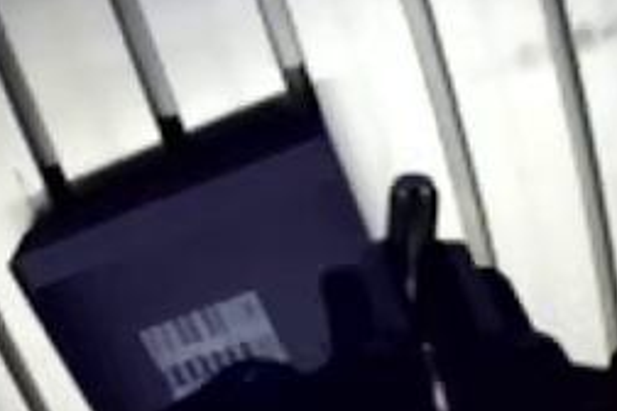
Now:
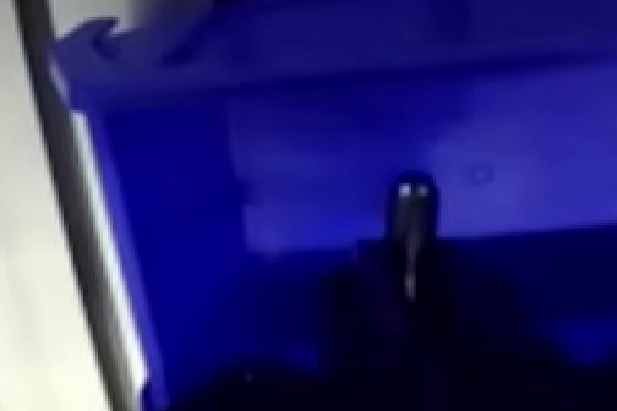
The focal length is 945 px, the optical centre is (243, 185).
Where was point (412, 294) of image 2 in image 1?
on the gripper
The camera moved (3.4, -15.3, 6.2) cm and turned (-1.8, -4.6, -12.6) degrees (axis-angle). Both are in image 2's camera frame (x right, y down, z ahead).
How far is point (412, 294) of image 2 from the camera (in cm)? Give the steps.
In image 1: it moves with the camera, so can't triangulate
Estimated depth ~ 16.0 cm
